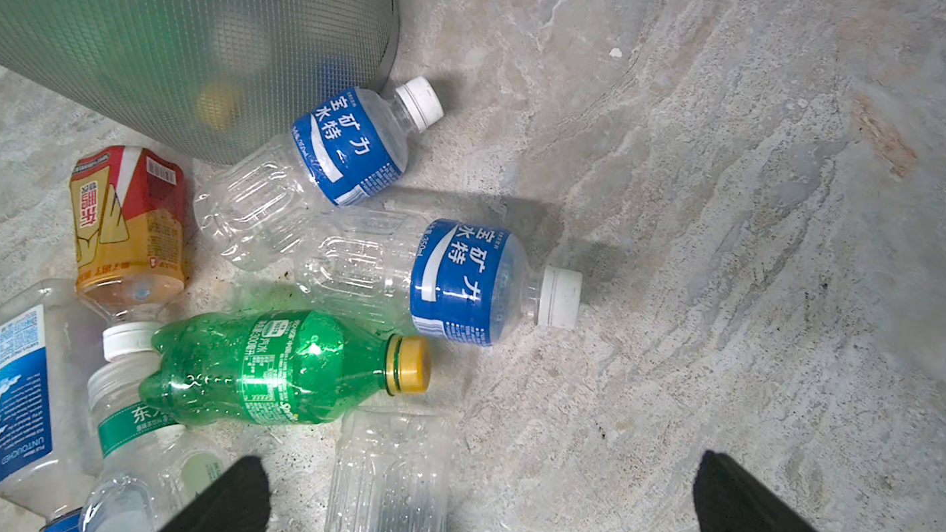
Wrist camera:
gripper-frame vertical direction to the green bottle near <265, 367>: down
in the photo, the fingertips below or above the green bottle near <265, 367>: below
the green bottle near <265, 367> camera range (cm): 24.0
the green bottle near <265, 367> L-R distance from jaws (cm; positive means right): -11.1
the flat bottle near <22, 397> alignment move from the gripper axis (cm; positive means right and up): [-26.8, -11.9]
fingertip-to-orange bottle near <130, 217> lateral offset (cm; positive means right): -22.5
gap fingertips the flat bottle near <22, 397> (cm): 32.3
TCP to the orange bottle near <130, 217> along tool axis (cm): 20.6
